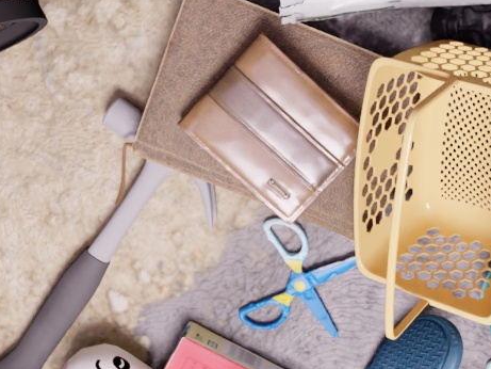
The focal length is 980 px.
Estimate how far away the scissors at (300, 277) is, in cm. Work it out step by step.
Edge pixels: (296, 222), (265, 330)
Actual size parallel to the image plane: about 9.9 cm
Size in pixels = sqrt((296 - 265)^2 + (330 - 222)^2) = 112 px
Depth = focal length * actual size / size in pixels = 980 * 9.9 / 112 = 86.6 cm
